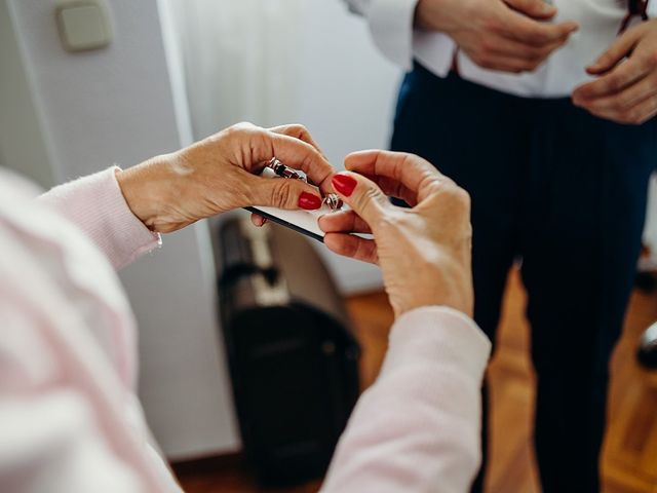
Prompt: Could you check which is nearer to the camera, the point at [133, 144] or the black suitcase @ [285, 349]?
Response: Should be the point at [133, 144].

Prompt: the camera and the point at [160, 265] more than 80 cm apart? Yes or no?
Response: Yes

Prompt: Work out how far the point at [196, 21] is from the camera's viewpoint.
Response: About 164.3 cm from the camera.

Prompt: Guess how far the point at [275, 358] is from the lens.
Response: 155.3 cm from the camera.

